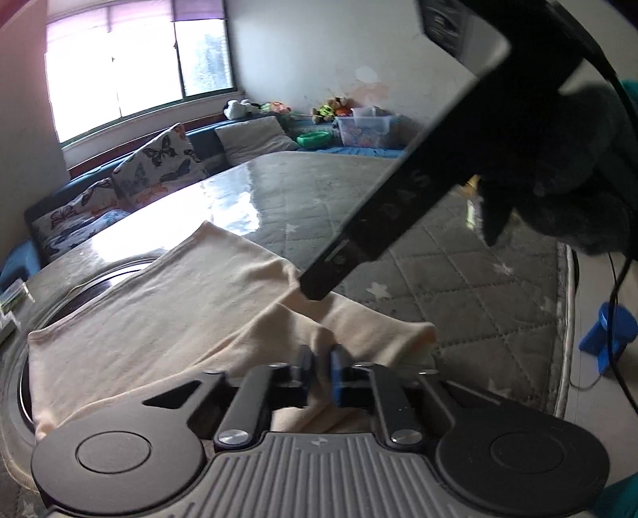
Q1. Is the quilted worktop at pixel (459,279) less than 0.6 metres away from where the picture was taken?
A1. yes

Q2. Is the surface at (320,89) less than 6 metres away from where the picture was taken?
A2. yes

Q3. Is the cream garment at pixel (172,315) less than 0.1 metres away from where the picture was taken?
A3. no

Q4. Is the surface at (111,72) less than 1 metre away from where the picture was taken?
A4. no

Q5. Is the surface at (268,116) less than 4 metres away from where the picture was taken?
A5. yes

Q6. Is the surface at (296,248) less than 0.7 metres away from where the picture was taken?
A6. yes

